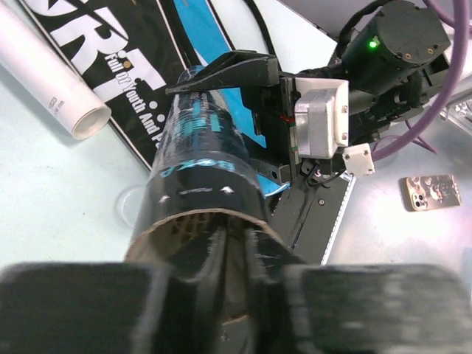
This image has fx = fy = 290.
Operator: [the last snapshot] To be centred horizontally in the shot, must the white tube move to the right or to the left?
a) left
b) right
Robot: b
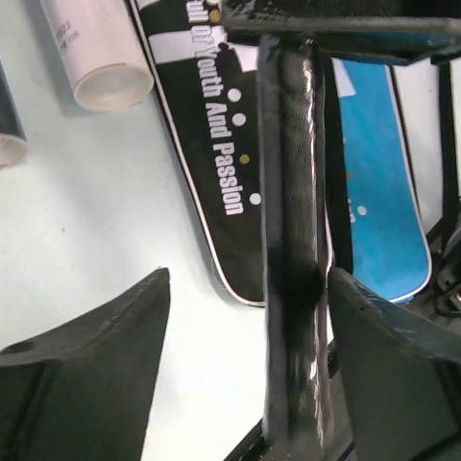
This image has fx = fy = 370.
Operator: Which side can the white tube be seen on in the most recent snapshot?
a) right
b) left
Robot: b
